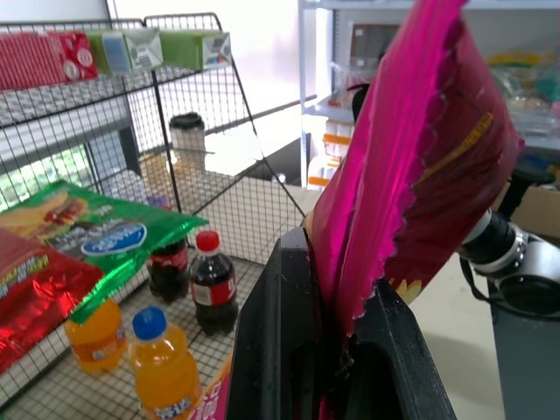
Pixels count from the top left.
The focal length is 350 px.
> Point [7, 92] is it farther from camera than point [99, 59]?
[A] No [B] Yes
A
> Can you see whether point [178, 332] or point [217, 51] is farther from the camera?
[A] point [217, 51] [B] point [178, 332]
A
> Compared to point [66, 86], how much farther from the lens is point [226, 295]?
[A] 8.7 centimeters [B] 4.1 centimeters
A
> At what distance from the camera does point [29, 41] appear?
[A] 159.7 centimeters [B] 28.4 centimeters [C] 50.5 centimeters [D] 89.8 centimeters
B
